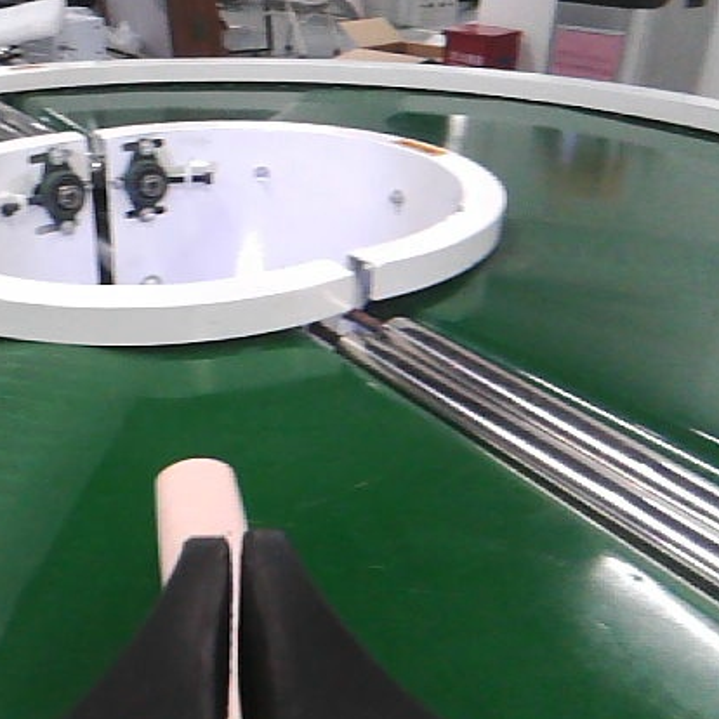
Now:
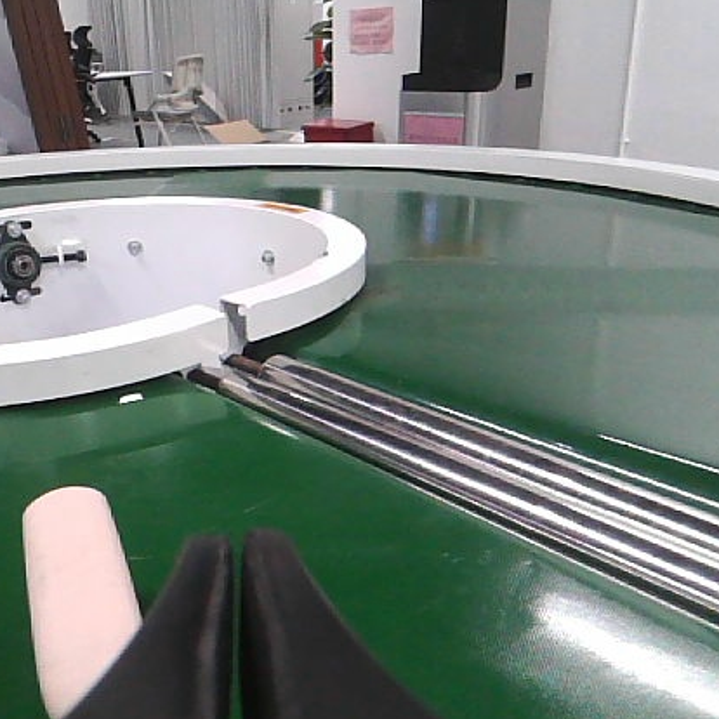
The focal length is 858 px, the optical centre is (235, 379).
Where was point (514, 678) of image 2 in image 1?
[606, 694]
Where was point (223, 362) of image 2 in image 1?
[343, 316]
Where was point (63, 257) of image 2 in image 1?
[190, 179]
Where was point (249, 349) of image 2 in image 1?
[371, 307]
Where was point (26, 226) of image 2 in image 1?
[158, 144]
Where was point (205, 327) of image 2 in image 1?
[332, 285]
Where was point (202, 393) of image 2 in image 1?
[321, 349]
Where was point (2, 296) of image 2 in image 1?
[128, 211]
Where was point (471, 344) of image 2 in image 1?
[602, 324]
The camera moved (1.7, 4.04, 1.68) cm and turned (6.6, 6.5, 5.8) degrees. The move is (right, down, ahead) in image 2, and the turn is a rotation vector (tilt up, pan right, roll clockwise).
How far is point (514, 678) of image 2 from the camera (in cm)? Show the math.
In image 1: (606, 694)
Lens distortion: small
Corrected for the turn = (606, 694) rotated by (-6.6, -6.5, -5.8) degrees = (544, 759)
Shift in y = 759 − 678 = 81 px
Pixels from centre = 759 − 379 = 380 px
Depth = (focal length × move down − pixels from centre × move ahead) / shift = (858 × 4.04 − 380 × 1.68) / 81 = (3466.32 − 638.4) / 81 = 2827.92 / 81 = 34.9 cm
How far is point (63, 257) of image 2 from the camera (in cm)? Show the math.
In image 1: (190, 179)
Lens distortion: small
Corrected for the turn = (190, 179) rotated by (-6.6, -6.5, -5.8) degrees = (78, 289)
Shift in y = 289 − 257 = 32 px
Pixels from centre = 289 − 379 = -90 px
Depth = (focal length × move down − pixels from centre × move ahead) / shift = (858 × 4.04 − (-90) × 1.68) / 32 = (3466.32 − (-151.2)) / 32 = 3617.52 / 32 = 113.0 cm
